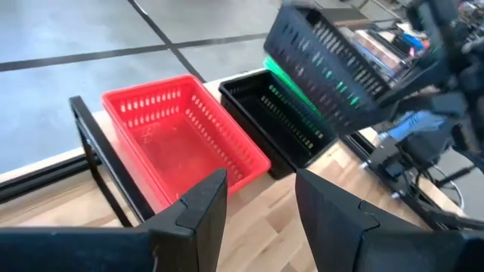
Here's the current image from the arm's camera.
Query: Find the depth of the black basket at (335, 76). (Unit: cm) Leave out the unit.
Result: 27.2
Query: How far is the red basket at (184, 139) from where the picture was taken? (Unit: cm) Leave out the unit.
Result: 31.9
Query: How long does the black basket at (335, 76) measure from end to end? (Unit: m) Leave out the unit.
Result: 0.163
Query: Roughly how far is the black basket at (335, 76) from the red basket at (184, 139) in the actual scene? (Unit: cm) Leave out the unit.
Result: 19.8
